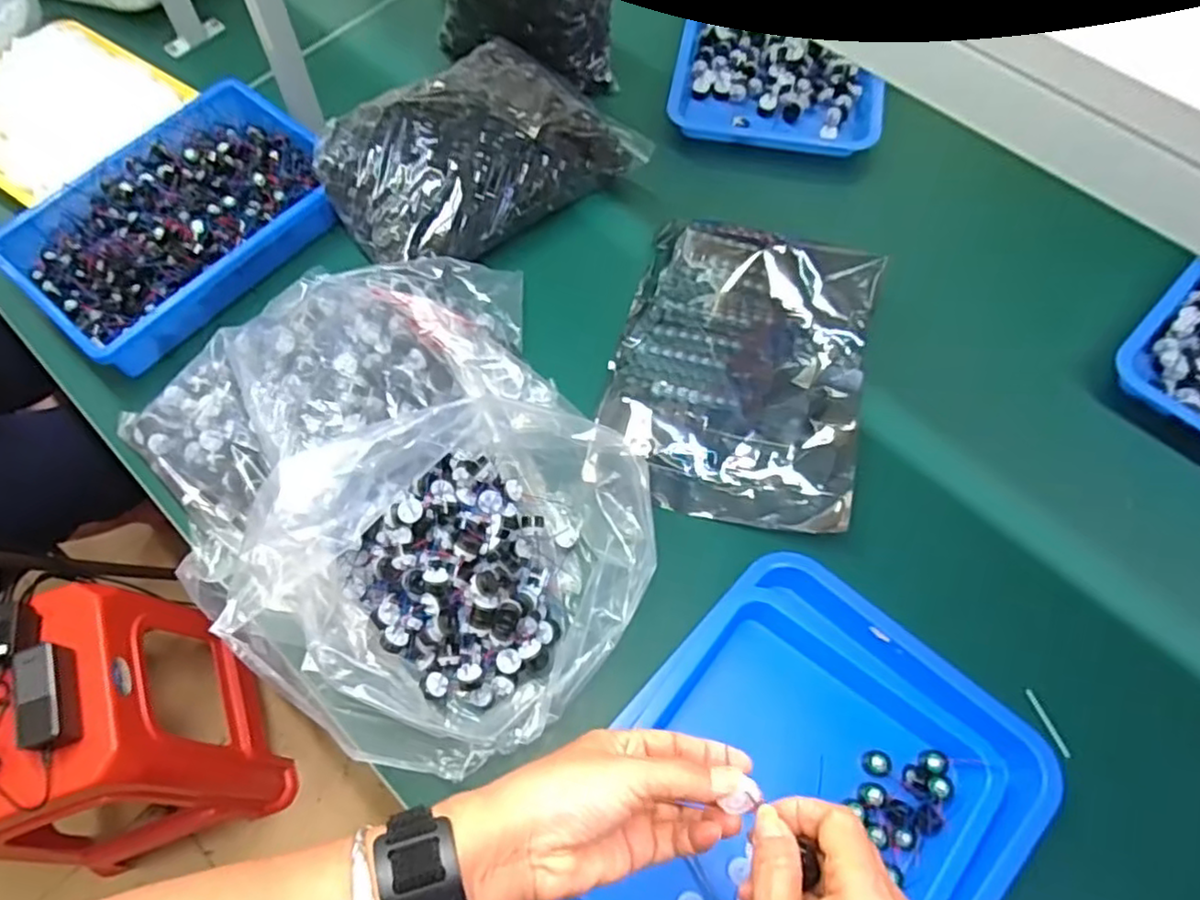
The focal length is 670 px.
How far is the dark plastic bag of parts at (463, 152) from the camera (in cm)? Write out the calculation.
Edge pixels: (349, 235), (586, 95)
Actual size ≈ 32.1 cm
Size in pixels = √((586 - 349)² + (235 - 95)²) = 275 px
Depth = focal length · actual size / size in pixels = 670 · 32.1 / 275 = 78.2 cm
